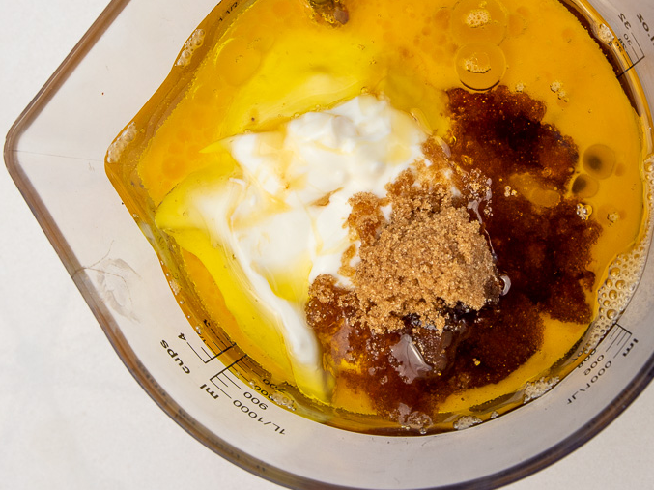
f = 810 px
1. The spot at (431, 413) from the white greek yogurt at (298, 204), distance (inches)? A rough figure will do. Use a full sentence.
The straight-line distance between the spot at (431, 413) and the white greek yogurt at (298, 204) is 2 inches.
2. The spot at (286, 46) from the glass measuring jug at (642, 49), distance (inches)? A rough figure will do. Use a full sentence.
The straight-line distance between the spot at (286, 46) and the glass measuring jug at (642, 49) is 3 inches.
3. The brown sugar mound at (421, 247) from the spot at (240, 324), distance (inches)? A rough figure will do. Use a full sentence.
The straight-line distance between the brown sugar mound at (421, 247) and the spot at (240, 324) is 2 inches.
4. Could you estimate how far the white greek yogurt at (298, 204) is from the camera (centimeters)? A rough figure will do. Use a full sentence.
The white greek yogurt at (298, 204) lies at roughly 19 centimeters from the camera.
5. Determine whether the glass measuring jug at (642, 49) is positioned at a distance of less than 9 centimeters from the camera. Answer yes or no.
No.
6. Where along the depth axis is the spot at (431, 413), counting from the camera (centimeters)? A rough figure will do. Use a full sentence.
The distance from the camera to the spot at (431, 413) is 20 centimeters.
